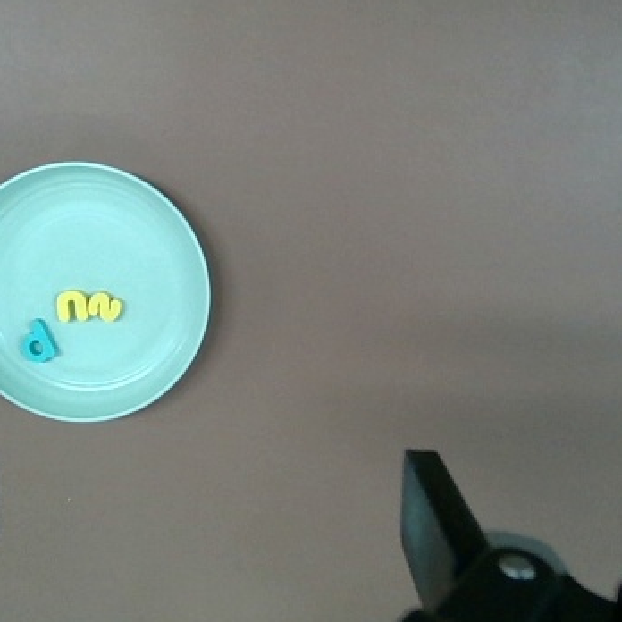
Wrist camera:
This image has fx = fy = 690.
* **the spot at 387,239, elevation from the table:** 0 mm.
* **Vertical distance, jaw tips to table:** 375 mm.
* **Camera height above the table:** 533 mm.
